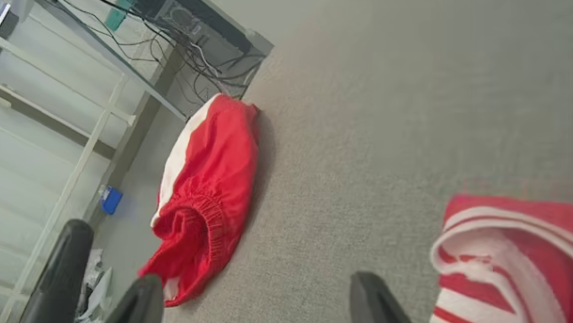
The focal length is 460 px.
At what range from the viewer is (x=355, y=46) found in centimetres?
40.7

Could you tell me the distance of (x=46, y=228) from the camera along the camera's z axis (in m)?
2.09

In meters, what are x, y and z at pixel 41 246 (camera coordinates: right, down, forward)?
(-1.144, 0.386, 2.065)

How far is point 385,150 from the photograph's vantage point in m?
0.29

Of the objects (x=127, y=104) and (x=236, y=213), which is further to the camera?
(x=127, y=104)

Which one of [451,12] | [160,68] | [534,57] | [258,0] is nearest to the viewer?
[534,57]

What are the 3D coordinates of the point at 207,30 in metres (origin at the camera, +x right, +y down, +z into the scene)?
(-0.267, -0.429, 1.636)

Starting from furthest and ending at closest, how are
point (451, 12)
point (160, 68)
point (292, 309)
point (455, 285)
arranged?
point (160, 68) → point (451, 12) → point (292, 309) → point (455, 285)

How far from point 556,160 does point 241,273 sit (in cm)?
22.8

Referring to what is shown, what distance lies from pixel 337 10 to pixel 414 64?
202mm

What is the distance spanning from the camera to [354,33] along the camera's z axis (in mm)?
422

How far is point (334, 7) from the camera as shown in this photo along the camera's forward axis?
1.685 ft

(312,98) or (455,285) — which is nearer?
(455,285)

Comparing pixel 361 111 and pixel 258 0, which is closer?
pixel 361 111

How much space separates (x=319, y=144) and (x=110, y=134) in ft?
6.97

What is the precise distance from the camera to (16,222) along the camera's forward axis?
6.675ft

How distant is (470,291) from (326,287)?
12.1 cm

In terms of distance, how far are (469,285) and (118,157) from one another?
230.5 cm

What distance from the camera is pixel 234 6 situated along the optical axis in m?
1.11

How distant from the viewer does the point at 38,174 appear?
210.9 centimetres

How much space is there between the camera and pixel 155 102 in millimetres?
2394

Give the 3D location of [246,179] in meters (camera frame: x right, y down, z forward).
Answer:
(-0.033, 0.015, 0.384)

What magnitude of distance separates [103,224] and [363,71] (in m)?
2.12
